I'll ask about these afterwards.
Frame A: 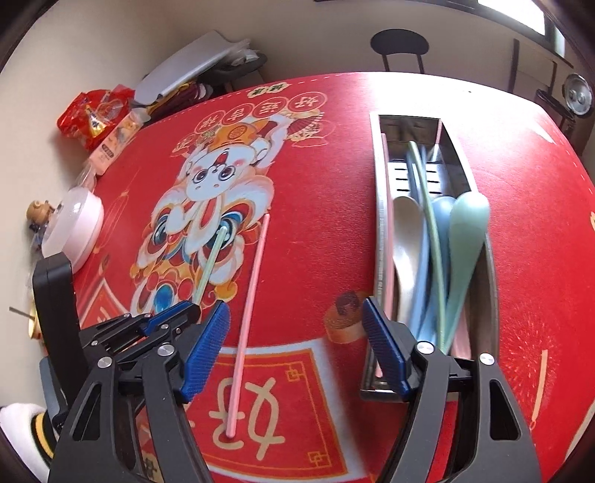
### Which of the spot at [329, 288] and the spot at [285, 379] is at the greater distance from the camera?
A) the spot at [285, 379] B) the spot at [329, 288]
B)

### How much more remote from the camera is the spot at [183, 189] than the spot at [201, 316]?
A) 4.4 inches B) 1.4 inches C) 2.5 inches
A)

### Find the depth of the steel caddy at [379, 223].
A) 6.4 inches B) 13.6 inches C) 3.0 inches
A)

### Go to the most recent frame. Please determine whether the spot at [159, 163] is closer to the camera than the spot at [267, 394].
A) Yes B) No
B)

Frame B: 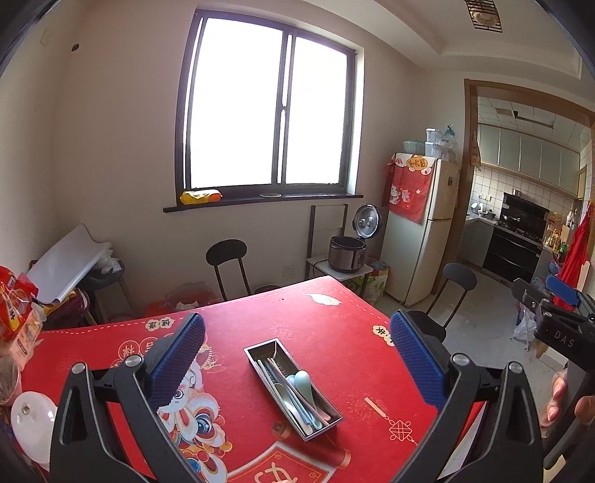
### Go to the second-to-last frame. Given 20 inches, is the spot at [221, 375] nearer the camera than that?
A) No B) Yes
B)

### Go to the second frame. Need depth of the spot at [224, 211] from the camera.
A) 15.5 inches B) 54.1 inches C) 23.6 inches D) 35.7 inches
B)

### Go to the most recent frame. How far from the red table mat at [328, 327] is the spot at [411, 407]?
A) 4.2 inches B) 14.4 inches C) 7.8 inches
B)

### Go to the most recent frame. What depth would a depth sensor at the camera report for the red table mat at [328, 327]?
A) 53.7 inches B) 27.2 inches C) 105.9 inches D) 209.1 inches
B)

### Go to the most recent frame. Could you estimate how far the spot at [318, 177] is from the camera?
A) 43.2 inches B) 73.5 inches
B)

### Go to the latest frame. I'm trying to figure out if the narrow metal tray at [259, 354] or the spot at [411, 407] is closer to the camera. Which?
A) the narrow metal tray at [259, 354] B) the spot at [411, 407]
B)

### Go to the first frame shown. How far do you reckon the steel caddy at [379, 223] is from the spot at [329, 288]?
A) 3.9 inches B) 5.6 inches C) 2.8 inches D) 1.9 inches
C)

